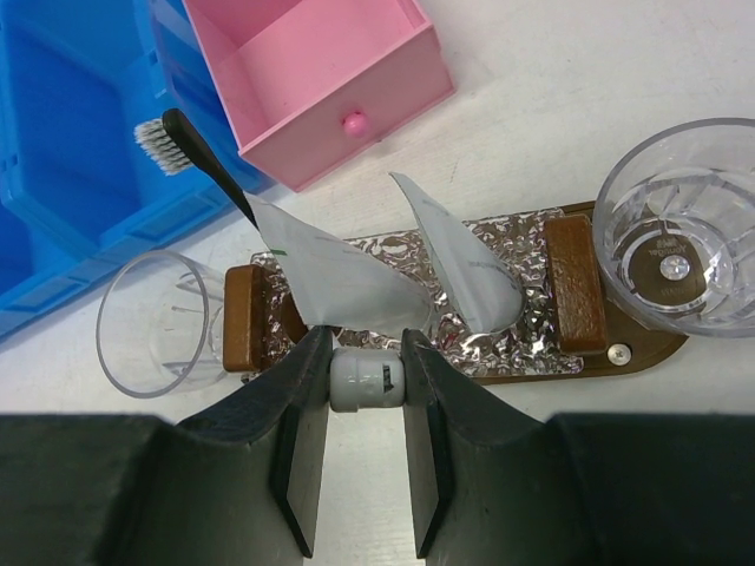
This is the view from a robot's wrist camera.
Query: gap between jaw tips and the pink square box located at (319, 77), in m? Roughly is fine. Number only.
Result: 0.31
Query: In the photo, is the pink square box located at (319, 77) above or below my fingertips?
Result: above
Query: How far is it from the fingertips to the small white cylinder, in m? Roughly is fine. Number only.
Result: 0.03
